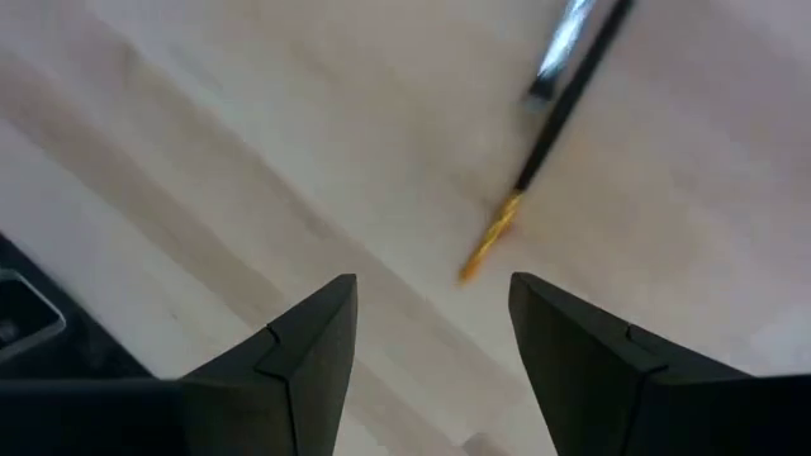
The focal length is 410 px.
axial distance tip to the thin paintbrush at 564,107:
4cm
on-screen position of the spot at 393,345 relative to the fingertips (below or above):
Below
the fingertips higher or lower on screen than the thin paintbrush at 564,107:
Lower
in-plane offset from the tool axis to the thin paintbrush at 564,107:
Right by 4cm, then up by 4cm
